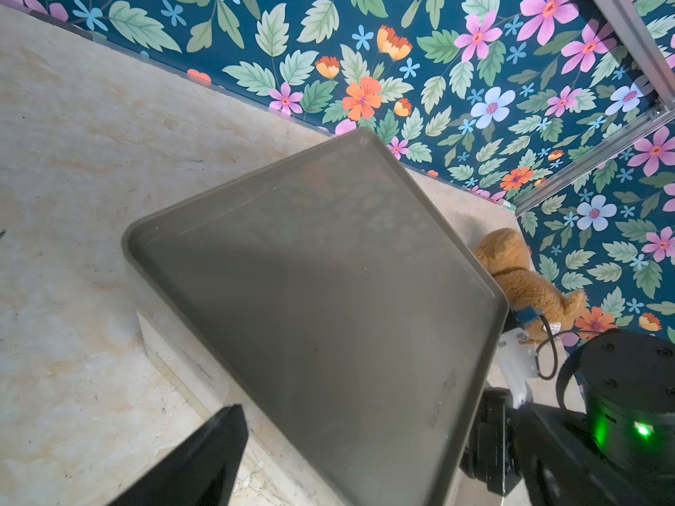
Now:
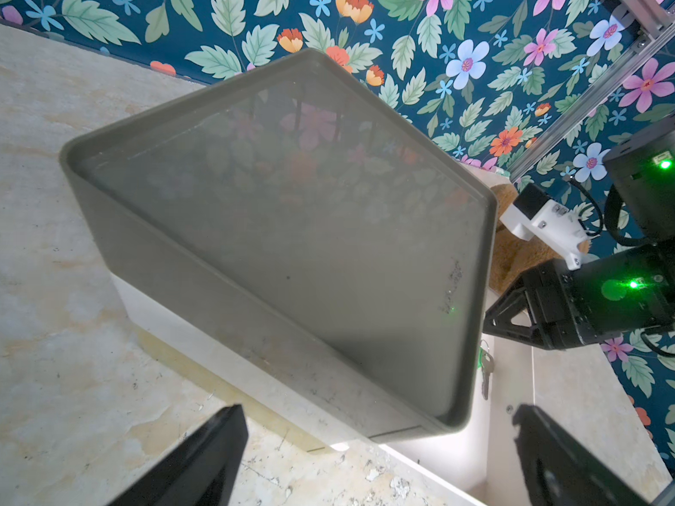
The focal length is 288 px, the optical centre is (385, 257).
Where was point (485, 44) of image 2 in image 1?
[512, 93]
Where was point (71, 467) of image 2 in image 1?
[105, 486]
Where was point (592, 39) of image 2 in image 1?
[612, 101]
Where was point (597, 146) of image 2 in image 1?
[602, 199]
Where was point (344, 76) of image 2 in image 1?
[388, 154]
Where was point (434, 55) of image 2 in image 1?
[462, 96]
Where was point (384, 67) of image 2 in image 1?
[412, 101]
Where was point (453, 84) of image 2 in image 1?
[475, 123]
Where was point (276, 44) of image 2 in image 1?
[313, 69]
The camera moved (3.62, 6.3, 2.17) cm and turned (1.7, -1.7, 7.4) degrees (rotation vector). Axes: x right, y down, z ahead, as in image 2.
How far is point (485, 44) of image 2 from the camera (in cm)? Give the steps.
Match in image 1: (512, 93)
Lens distortion: small, but non-square pixels can throw off triangulation
Depth by eye: about 55.6 cm
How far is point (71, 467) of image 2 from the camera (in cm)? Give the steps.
Match in image 1: (105, 486)
Lens distortion: small, but non-square pixels can throw off triangulation
Depth by eye: about 21.0 cm
